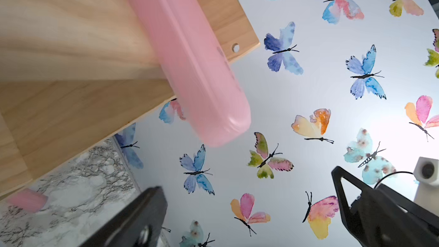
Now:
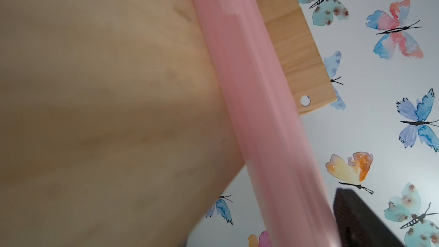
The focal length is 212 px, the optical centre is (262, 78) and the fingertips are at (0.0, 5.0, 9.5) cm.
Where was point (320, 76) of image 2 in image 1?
[244, 26]
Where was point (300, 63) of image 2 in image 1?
[227, 17]
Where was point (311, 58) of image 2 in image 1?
[235, 12]
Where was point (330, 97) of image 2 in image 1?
[254, 42]
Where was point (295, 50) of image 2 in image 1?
[222, 7]
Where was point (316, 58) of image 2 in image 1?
[240, 11]
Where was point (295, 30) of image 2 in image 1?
out of view
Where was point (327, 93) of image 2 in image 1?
[251, 39]
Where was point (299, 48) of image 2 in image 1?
[225, 5]
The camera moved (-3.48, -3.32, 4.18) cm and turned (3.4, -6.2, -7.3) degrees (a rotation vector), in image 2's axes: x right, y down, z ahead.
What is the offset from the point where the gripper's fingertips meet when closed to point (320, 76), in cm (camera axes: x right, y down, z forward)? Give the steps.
Match in image 1: (244, 26)
Lens distortion: small
With the camera's turn undone = (244, 26) rotated by (-3.4, 6.2, 7.3) degrees = (273, 39)
Parallax in x = 273 - 320 = -47 px
Pixels from centre = 273 - 262 = 11 px
Depth = (focal length · move right - pixels from centre · move ahead) / parallax = (212 · (-3.48) - 11 · 4.18) / (-47) = (-737.76 - 45.98) / (-47) = -783.74 / (-47) = 16.7 cm
Right of the camera = (x - centre x) · depth / focal length = (320 - 262) · 16.7 / 212 = 4.6 cm
Down from the camera = (y - centre y) · depth / focal length = (76 - 78) · 16.7 / 212 = -0.2 cm
Offset = (right, down, depth) - fingertips = (4.6, -0.2, 16.7) - (0.0, 5.0, 9.5) = (4.6, -5.2, 7.2) cm
Would closing now pinch that exact spot? no
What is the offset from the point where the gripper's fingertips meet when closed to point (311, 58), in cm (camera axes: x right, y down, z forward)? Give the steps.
Match in image 1: (235, 12)
Lens distortion: small
With the camera's turn undone = (235, 12) rotated by (-3.4, 6.2, 7.3) degrees = (266, 25)
Parallax in x = 266 - 311 = -45 px
Pixels from centre = 266 - 262 = 4 px
Depth = (focal length · move right - pixels from centre · move ahead) / parallax = (212 · (-3.48) - 4 · 4.18) / (-45) = (-737.76 - 16.72) / (-45) = -754.48 / (-45) = 16.8 cm
Right of the camera = (x - centre x) · depth / focal length = (311 - 262) · 16.8 / 212 = 3.9 cm
Down from the camera = (y - centre y) · depth / focal length = (58 - 78) · 16.8 / 212 = -1.6 cm
Offset = (right, down, depth) - fingertips = (3.9, -1.6, 16.8) - (0.0, 5.0, 9.5) = (3.9, -6.6, 7.3) cm
Would closing now pinch that exact spot? no
